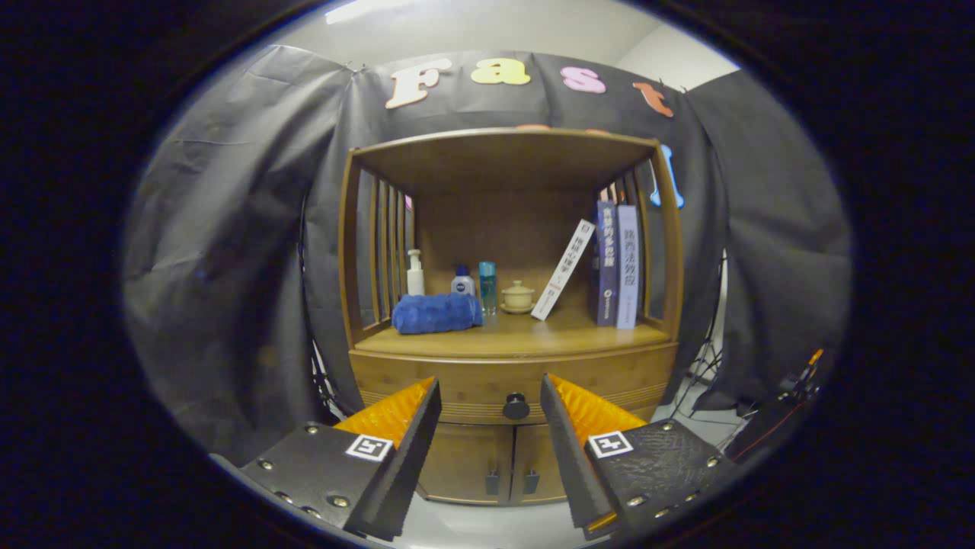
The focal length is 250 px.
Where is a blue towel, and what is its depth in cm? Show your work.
Position in the image: (448, 311)
Endpoints: (392, 315), (481, 311)
Size in pixels = sqrt((481 - 392)**2 + (315 - 311)**2) = 89 px
Actual size ~ 16.8 cm
Depth = focal length * actual size / size in pixels = 250 * 16.8 / 89 = 47.2 cm
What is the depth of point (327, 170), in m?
0.62
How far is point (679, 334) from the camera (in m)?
0.76
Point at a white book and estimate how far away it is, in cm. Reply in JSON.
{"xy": [583, 231], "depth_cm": 48.2}
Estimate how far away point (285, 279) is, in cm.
56.9
